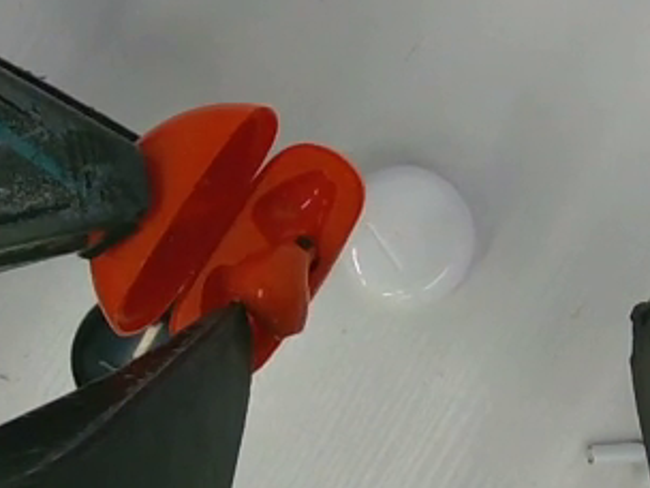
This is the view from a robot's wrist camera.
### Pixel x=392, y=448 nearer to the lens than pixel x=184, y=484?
no

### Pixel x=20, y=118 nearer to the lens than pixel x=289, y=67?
yes

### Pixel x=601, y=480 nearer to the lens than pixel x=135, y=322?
no

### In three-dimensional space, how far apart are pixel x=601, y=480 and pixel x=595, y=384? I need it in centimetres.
3 centimeters

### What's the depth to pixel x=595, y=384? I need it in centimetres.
29 centimeters

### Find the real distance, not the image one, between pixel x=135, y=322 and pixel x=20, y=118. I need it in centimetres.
4 centimeters

